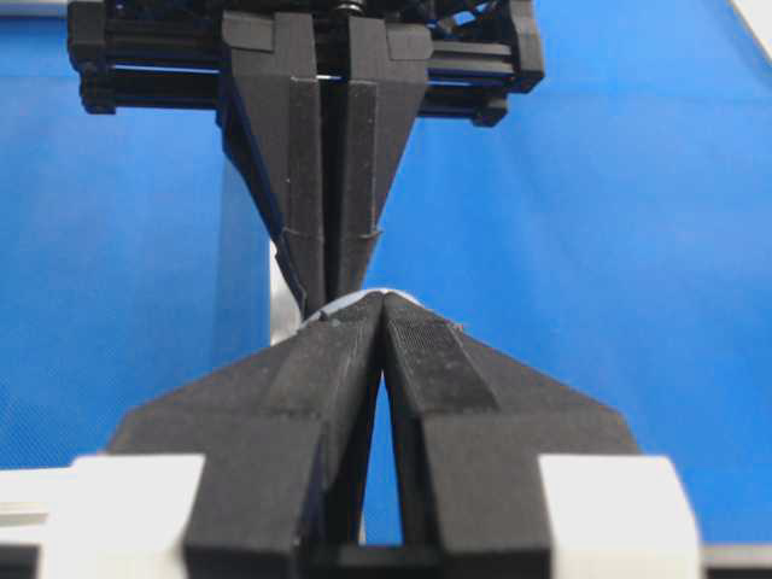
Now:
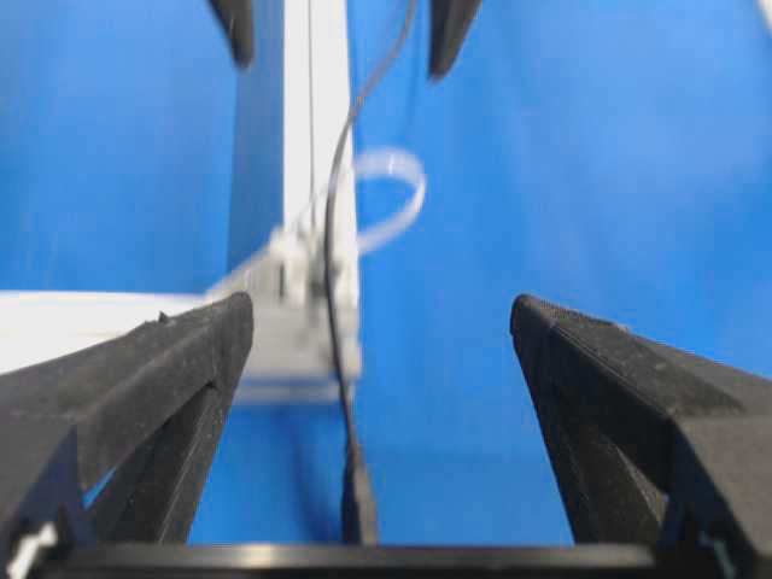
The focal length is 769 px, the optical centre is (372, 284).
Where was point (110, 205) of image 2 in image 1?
[77, 344]
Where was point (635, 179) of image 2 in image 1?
[672, 275]
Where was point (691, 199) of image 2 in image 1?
[738, 294]
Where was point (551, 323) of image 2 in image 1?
on the gripper
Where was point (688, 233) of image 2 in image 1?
[740, 334]
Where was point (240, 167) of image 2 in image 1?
[225, 290]
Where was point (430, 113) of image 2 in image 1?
[436, 216]
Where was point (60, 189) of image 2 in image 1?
[21, 329]
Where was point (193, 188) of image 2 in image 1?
[172, 318]
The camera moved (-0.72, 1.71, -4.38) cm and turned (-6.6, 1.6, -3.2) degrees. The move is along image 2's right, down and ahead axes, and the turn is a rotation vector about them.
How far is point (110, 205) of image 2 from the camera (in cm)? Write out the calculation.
Same point in image 1: (77, 344)
Lens distortion: small
With the camera's turn undone = (77, 344) rotated by (6.6, -1.6, 3.2) degrees = (52, 238)
Parallax in x = 52 - 110 = -58 px
Pixels from centre = 52 - 372 = -320 px
Depth = (focal length * move right - pixels from centre * move ahead) / parallax = (769 * (-0.72) - (-320) * (-4.38)) / (-58) = (-553.68 - 1401.6) / (-58) = -1955.28 / (-58) = 33.7 cm
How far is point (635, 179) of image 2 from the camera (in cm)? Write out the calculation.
Same point in image 1: (672, 275)
Lens distortion: small
With the camera's turn undone = (672, 275) rotated by (6.6, -1.6, 3.2) degrees = (652, 203)
Parallax in y = 203 - 179 = 24 px
Pixels from centre = 203 - 284 = -81 px
Depth = (focal length * move down - pixels from centre * move ahead) / parallax = (769 * 1.71 - (-81) * (-4.38)) / 24 = (1314.99 - 354.78) / 24 = 960.21 / 24 = 40.0 cm
